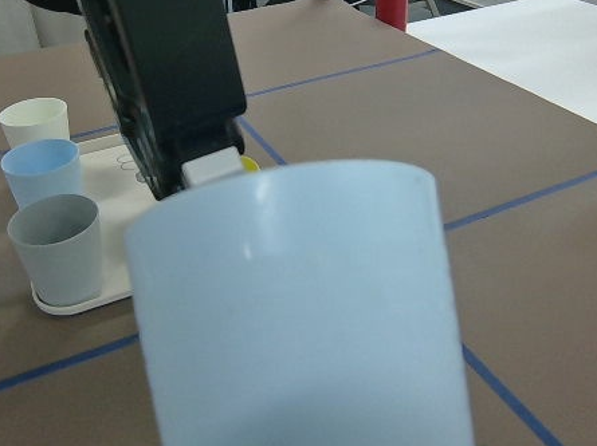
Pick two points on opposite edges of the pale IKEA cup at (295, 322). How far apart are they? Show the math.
Physical size ≈ 8.2 cm
Opposite edges: (142, 344), (454, 301)
Apparent size = √((454 - 142)² + (344 - 301)²) = 315 px
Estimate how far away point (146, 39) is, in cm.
18.4
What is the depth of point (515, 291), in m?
0.549
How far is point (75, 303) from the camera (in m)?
0.555
